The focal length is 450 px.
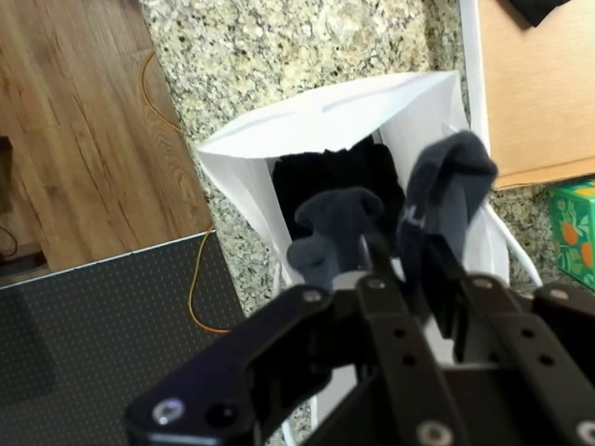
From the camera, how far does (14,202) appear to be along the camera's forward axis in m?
1.39

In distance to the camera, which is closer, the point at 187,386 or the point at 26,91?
the point at 187,386

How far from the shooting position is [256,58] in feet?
1.75

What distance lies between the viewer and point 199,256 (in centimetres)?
145.7

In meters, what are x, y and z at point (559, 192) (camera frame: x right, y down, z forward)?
(0.333, -0.038, 0.559)

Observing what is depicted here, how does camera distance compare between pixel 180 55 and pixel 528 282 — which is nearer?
pixel 180 55

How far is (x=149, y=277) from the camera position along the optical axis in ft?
4.81

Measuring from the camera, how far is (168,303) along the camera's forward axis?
149.1cm

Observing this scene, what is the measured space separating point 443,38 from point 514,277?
0.33 metres

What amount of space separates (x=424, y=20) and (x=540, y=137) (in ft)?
0.69

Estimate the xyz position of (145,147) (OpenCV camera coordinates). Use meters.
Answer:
(-0.443, -0.220, 1.361)

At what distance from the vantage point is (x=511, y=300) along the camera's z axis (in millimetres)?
119

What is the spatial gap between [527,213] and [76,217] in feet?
4.15

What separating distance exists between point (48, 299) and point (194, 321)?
451 millimetres

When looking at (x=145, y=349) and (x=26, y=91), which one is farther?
(x=145, y=349)

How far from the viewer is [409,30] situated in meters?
0.53

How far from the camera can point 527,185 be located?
1.832 ft

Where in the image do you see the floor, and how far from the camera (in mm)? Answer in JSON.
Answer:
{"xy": [68, 136], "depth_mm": 1341}
